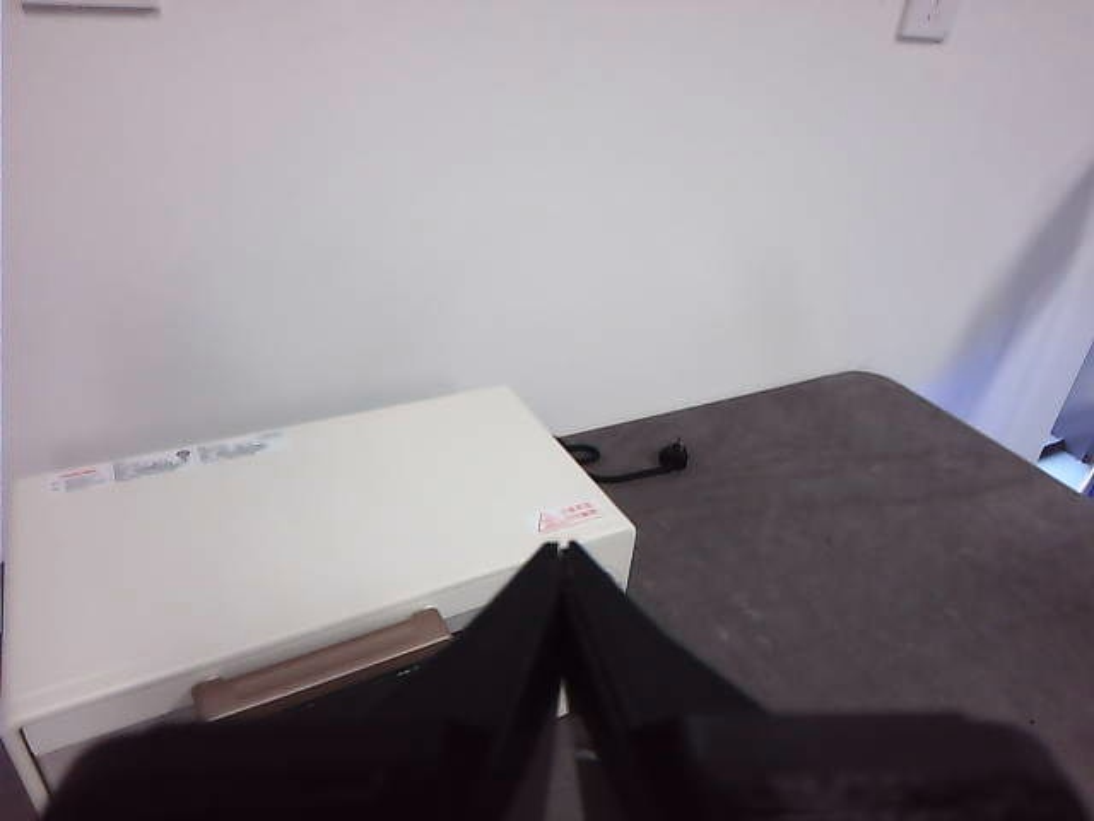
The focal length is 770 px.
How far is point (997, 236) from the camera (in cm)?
119.2
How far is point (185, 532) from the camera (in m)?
0.484
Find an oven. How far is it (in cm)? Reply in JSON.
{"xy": [310, 565], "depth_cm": 46.7}
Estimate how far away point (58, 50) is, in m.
0.551
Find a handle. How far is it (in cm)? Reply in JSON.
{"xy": [320, 667], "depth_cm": 42.1}
